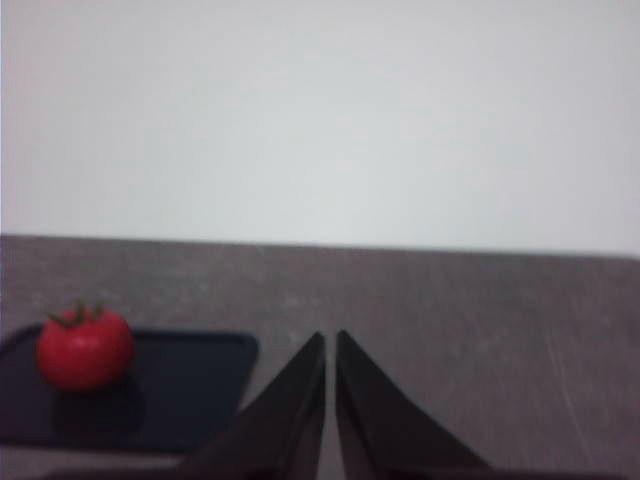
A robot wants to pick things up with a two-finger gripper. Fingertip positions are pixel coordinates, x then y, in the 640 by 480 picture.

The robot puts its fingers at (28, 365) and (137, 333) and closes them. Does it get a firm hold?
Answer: Yes

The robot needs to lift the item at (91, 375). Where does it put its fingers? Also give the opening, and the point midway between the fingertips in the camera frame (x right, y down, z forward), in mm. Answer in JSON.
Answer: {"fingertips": [[28, 366], [138, 336]], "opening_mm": 90, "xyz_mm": [-220, 102, 413]}

